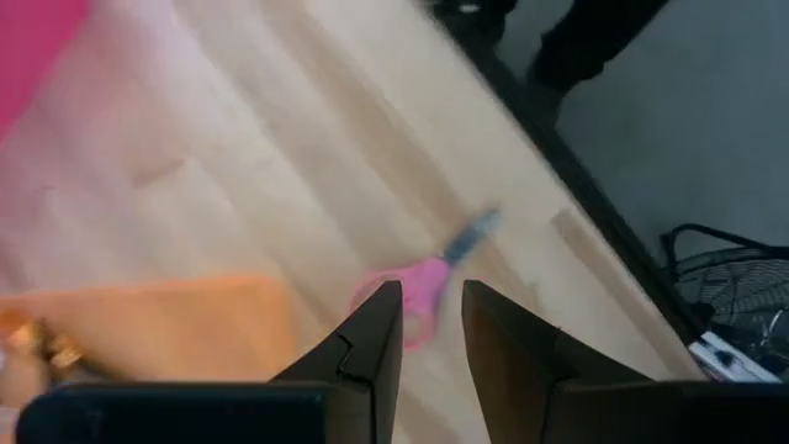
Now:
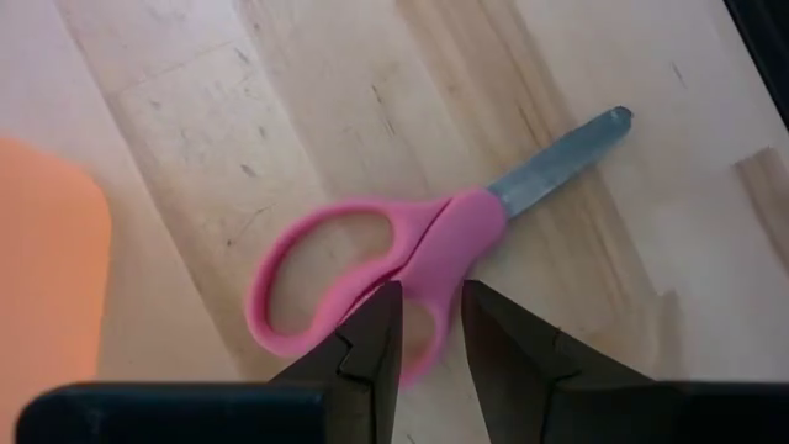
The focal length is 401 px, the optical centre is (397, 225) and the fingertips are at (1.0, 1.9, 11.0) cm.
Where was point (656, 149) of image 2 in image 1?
[515, 220]
